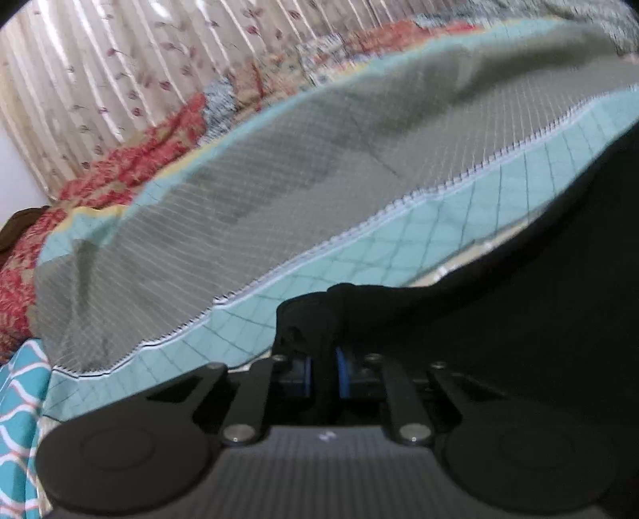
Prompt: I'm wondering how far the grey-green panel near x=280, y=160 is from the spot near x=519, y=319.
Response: about 31.8 cm

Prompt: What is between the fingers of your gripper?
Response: Some black material

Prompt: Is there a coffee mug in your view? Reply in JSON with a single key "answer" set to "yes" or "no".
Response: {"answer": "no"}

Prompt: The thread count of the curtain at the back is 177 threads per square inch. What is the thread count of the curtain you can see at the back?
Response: The curtain's thread count is 177 threads per square inch.

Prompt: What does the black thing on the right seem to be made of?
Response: Soft fabric

